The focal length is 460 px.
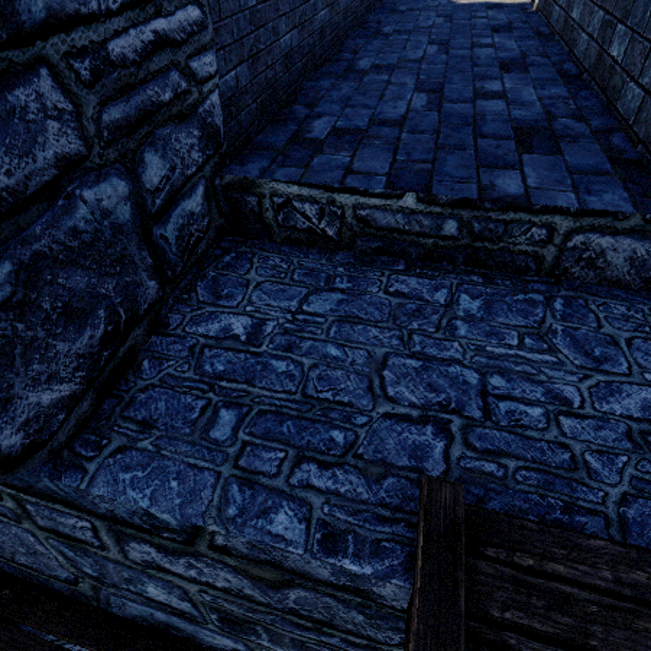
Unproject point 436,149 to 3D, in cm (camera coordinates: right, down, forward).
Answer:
(76, -125, 326)

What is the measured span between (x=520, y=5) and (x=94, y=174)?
9.26 m

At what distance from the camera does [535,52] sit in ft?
17.7

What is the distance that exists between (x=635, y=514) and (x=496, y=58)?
4.97 metres

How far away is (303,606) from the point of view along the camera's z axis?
2.03 m

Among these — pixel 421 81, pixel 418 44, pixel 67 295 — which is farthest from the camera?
pixel 418 44

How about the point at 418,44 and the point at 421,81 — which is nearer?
the point at 421,81

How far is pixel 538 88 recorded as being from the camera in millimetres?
4267

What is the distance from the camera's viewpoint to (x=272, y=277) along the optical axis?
9.41 feet

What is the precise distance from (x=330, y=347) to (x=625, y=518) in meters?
1.34

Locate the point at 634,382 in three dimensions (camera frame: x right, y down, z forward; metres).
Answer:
(1.41, 0.25, 2.32)

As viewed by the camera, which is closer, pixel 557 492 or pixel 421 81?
pixel 557 492

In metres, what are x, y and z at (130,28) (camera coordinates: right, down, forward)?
(-0.82, -1.26, 1.79)

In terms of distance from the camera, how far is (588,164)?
3031 mm

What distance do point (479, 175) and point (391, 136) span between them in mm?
839

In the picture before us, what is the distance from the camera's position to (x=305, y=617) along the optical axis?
2103mm

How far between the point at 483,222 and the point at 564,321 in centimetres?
69

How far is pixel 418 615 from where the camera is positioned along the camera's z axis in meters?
1.53

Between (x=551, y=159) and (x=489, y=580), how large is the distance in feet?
8.44

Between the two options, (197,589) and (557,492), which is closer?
(557,492)

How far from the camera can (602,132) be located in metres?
3.49

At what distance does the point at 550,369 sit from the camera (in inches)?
93.2

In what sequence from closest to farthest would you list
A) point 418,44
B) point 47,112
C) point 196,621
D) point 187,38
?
point 47,112
point 187,38
point 196,621
point 418,44
